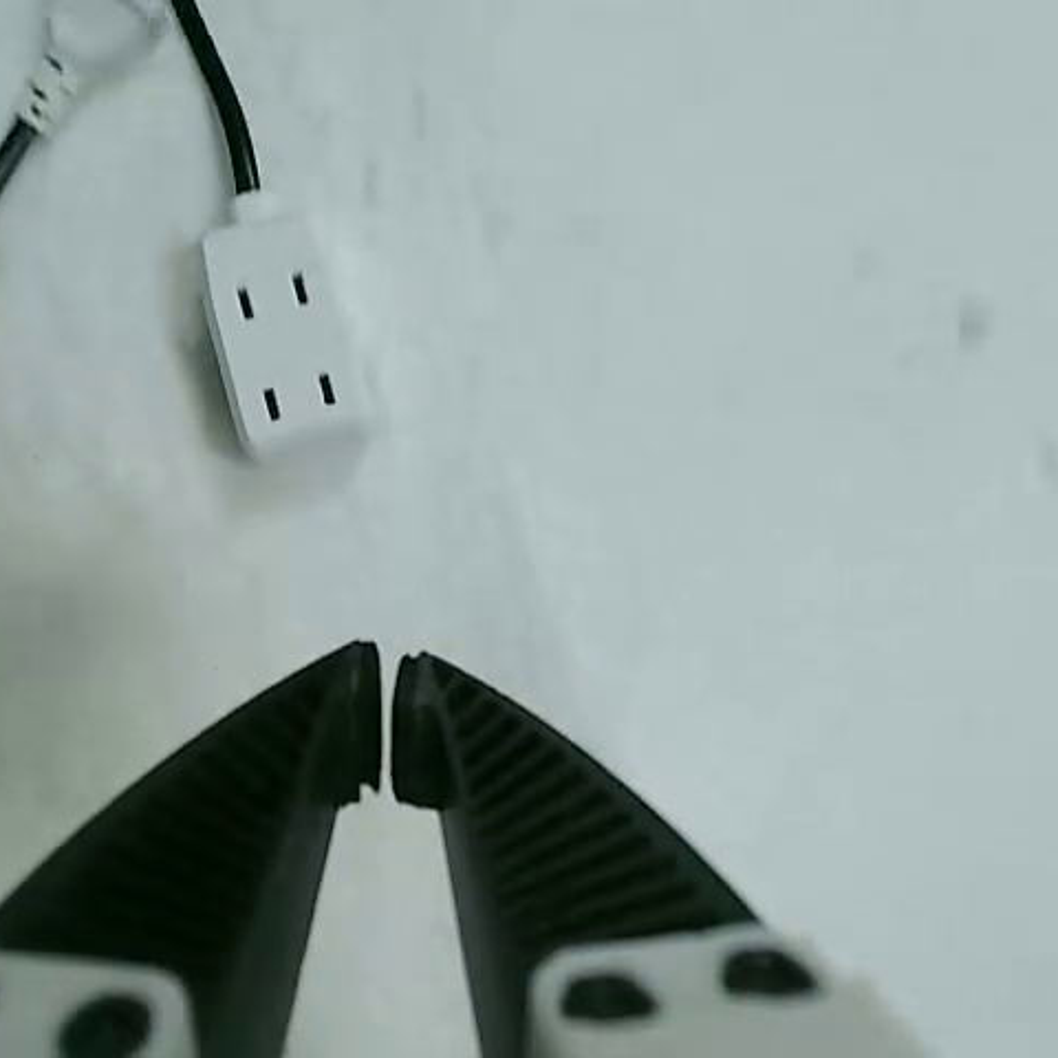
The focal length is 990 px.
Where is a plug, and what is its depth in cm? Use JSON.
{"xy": [281, 331], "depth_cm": 20.5}
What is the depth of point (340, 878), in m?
0.224
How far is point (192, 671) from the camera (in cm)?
22.5
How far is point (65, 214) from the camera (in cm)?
22.5
